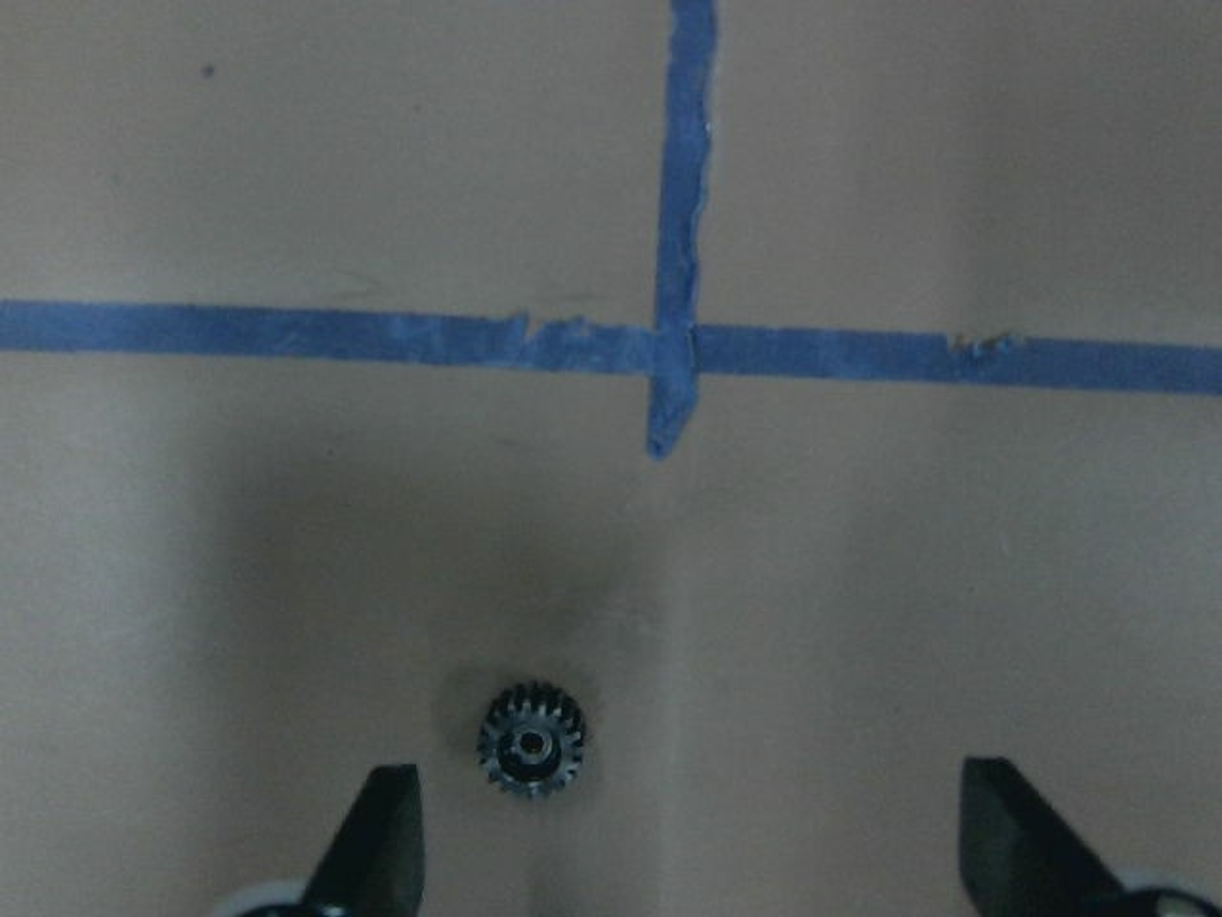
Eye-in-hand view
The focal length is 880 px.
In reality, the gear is 2 centimetres wide.
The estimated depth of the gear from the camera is 18 centimetres.
